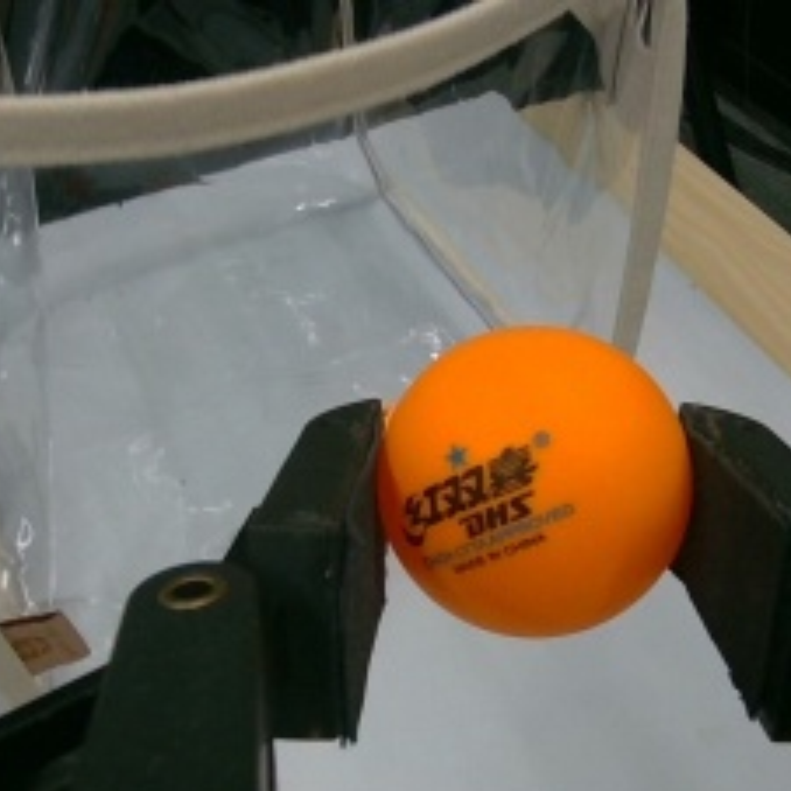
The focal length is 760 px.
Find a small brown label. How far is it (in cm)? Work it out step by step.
Pixel: (43, 638)
Edge pixels: (16, 650), (75, 629)
Size in the image = √((75 − 16)² + (650 − 629)²) = 63 px
Actual size ≈ 1.9 cm
Depth = focal length × actual size / size in the image = 760 × 1.9 / 63 = 22.9 cm
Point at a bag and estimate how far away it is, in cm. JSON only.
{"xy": [131, 225], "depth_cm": 40.6}
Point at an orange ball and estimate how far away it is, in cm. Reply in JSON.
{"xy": [533, 467], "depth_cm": 6.9}
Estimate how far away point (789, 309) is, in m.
0.420
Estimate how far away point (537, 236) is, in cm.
41.6
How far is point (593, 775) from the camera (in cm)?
25.8
